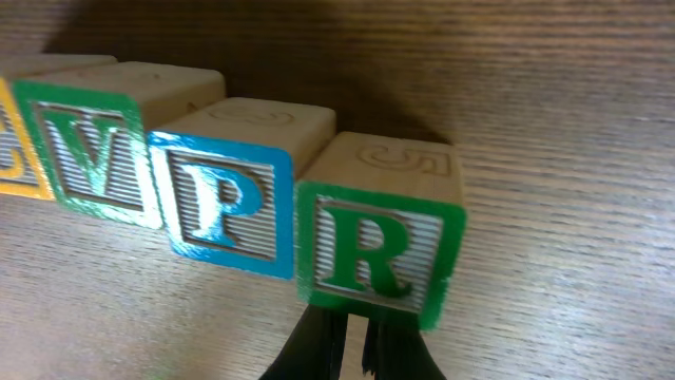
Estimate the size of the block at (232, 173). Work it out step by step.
Actual size ~ 4.0 cm
Opposite edges: (212, 261), (249, 99)
Size in the image = sqrt((249 - 212)**2 + (261 - 99)**2) = 166 px
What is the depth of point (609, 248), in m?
0.083
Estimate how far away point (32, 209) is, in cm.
13.6
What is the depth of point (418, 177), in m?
0.063
